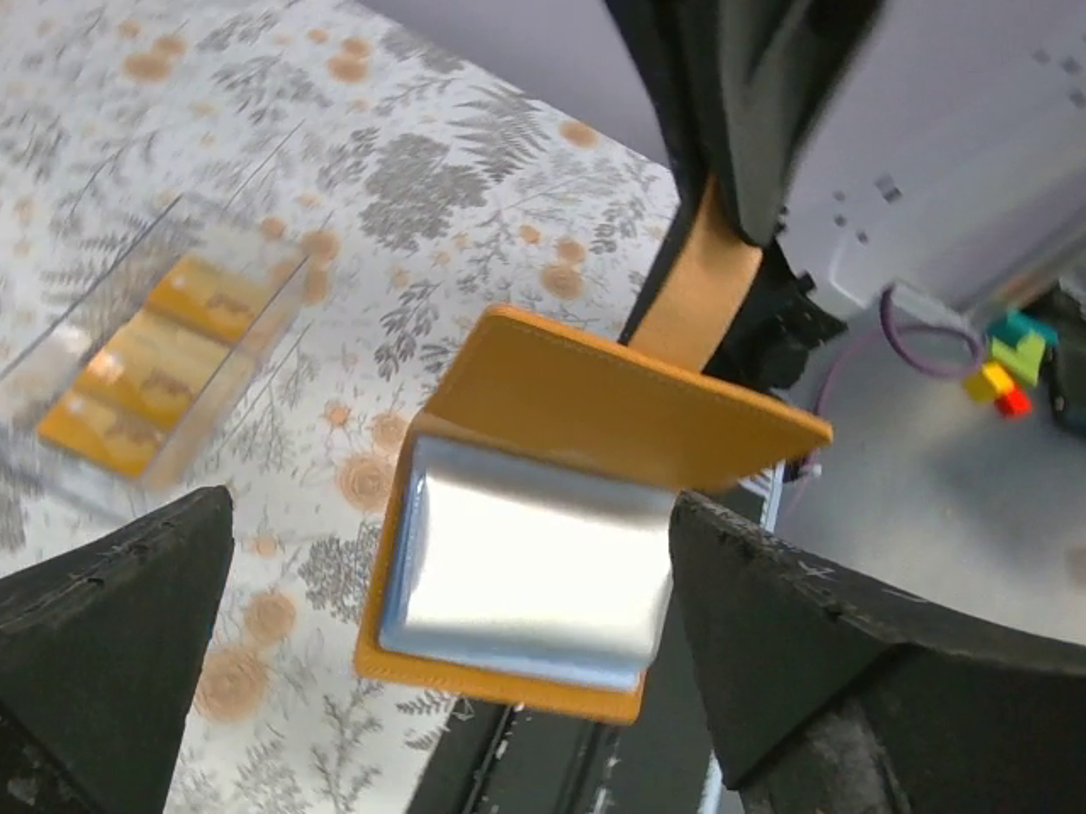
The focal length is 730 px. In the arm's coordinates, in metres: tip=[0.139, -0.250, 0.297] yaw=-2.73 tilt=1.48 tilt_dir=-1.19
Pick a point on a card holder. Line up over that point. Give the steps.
Card holder: at (633, 436)
Going straight down, the gripper lands at: (312, 757)
Offset right in the picture: about 0.063 m
Offset up in the picture: about 0.045 m
Picture right, in the arm's axes = (cos(yaw), sin(yaw)) = (cos(-2.73), sin(-2.73)) = (-0.916, -0.400)
Picture up, in the arm's axes = (-sin(yaw), cos(yaw)) = (0.400, -0.916)
Move = offset right * picture right + offset up * picture up = 0.063 * (-0.916, -0.400) + 0.045 * (0.400, -0.916) = (-0.040, -0.066) m
New position = tip + move = (0.139, -0.250) + (-0.040, -0.066) = (0.099, -0.316) m
Length of the move = sqrt((-0.040)^2 + (-0.066)^2) = 0.077 m
Lined up to begin with (within 0.02 m)? 0.077 >= 0.02, so no
